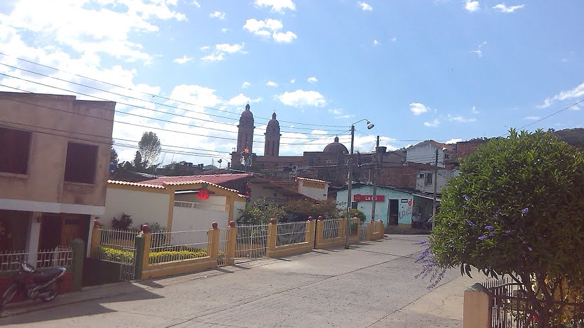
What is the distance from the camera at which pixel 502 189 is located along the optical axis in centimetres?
701

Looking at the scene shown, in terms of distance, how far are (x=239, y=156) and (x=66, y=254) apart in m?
66.6

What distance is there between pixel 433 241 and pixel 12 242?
1494 centimetres

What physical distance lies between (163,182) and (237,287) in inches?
441

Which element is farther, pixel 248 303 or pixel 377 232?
pixel 377 232

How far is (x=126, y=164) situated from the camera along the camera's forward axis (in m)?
52.2

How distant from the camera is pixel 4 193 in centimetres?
1647

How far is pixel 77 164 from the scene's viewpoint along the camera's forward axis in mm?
19066

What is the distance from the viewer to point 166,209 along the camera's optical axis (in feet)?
75.2

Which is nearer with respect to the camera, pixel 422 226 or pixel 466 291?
pixel 466 291

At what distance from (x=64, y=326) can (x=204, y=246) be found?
815 centimetres

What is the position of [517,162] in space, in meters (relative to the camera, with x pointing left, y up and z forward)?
(-2.92, 0.03, 7.08)

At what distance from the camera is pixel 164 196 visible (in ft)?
75.3

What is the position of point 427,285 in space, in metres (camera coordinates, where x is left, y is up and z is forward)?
(-3.78, -3.38, 15.30)

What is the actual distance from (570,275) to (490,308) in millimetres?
1208

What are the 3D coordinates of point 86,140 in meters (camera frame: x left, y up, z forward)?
(6.97, 0.79, 18.91)

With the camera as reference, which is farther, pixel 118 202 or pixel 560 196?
pixel 118 202

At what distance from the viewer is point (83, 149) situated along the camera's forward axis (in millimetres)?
19055

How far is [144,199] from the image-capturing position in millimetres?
22944

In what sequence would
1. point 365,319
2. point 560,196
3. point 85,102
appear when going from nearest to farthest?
point 560,196 < point 365,319 < point 85,102

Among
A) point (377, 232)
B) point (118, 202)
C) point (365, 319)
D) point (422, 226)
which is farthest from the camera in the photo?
point (422, 226)

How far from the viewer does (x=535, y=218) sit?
266 inches

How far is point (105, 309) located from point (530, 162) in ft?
28.8
